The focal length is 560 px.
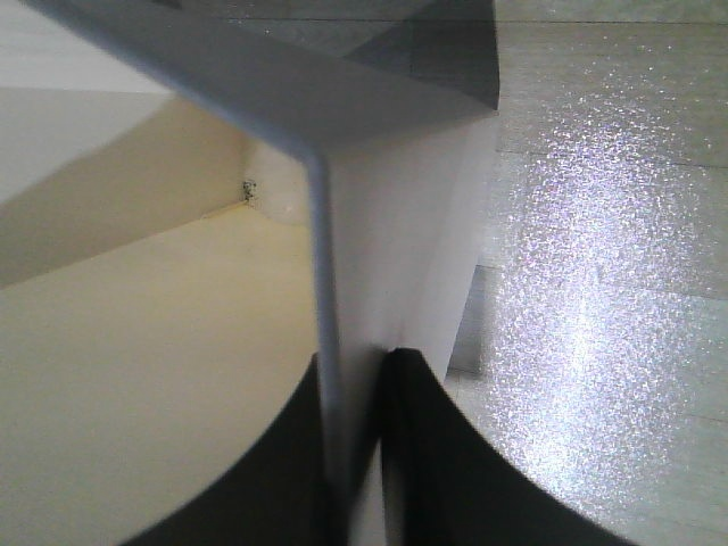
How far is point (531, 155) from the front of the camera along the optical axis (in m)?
0.61

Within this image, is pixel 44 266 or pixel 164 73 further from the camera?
pixel 44 266

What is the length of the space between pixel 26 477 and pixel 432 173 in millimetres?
190

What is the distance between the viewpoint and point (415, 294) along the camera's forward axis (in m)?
0.13

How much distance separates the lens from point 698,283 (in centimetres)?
57.8

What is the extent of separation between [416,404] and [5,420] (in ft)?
0.72

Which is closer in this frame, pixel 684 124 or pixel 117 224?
pixel 117 224

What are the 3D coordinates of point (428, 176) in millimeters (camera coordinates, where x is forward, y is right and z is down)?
(119, 13, -16)

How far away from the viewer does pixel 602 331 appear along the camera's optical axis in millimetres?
616

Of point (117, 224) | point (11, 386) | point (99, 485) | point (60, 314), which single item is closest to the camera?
point (99, 485)

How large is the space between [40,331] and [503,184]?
1.538ft

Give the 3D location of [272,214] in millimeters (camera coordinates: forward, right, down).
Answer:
(536, -89, -38)

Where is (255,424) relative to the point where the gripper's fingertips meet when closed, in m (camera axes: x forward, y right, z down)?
(0.138, -0.051, 0.048)

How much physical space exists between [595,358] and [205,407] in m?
0.48

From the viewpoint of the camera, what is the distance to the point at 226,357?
320 millimetres

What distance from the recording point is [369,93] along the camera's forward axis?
0.12 meters

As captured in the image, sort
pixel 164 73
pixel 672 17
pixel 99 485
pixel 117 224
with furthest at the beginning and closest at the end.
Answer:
pixel 672 17, pixel 117 224, pixel 99 485, pixel 164 73

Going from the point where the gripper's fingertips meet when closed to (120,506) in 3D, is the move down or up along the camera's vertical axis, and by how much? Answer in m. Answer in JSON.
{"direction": "down", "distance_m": 0.062}

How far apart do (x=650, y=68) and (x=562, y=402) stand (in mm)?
364

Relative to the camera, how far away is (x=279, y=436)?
8.3 centimetres

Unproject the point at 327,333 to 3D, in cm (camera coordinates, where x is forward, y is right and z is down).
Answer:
(8.1, -0.6, 1.1)

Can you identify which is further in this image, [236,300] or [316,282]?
[236,300]

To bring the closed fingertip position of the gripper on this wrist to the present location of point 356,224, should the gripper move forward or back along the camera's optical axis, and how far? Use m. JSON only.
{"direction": "back", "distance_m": 0.042}

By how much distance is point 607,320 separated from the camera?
0.61 metres

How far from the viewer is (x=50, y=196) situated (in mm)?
367

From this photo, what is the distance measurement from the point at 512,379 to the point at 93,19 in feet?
2.09

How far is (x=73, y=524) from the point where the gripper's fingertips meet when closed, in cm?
14.3
